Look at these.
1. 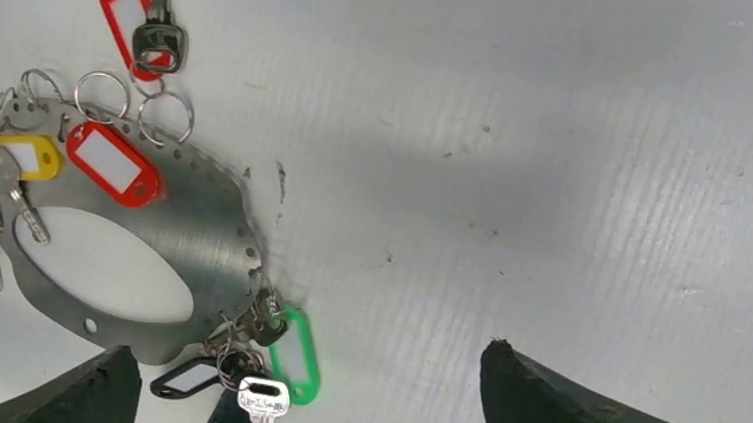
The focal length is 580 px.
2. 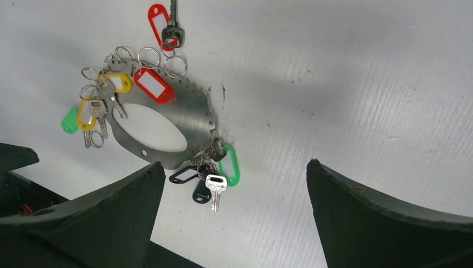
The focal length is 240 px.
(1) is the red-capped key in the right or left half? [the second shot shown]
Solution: left
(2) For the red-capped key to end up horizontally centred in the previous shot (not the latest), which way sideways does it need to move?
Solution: right
